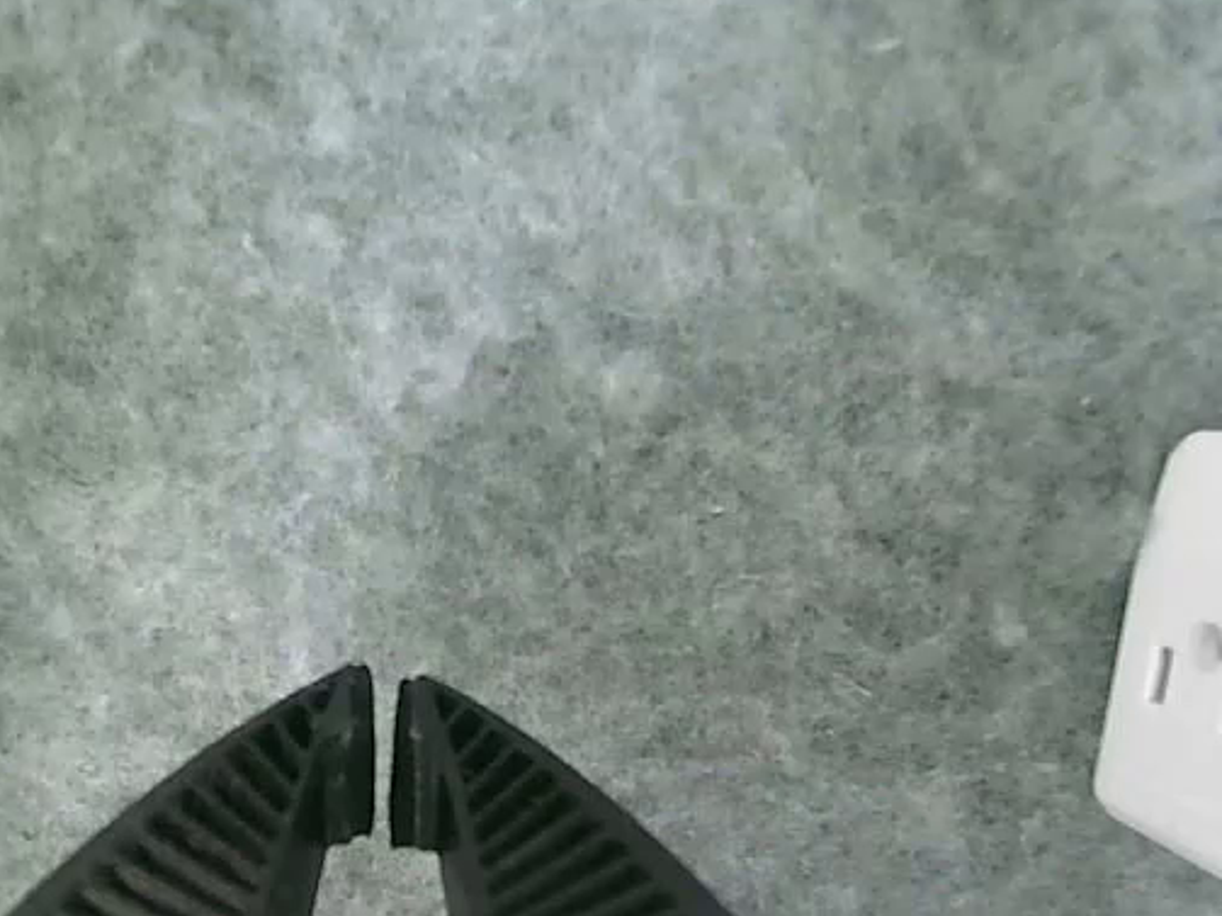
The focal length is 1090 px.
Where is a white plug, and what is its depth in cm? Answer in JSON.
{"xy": [1160, 761], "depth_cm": 13.1}
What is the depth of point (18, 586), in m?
0.14
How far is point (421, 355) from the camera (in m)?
0.14
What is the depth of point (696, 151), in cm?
13.3
